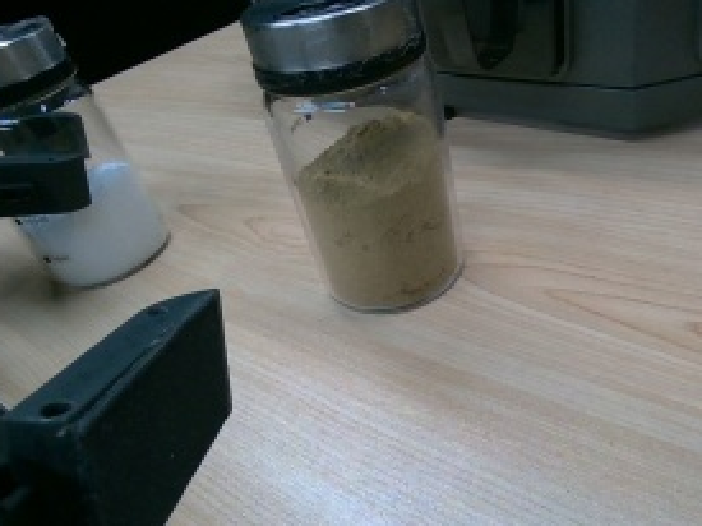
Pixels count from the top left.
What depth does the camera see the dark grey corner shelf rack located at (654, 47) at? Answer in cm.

21.7

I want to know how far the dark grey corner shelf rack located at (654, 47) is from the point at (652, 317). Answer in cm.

12.5

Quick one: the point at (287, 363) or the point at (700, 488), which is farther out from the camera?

point at (287, 363)

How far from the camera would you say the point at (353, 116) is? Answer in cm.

15.8

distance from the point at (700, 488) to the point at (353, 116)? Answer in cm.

12.9

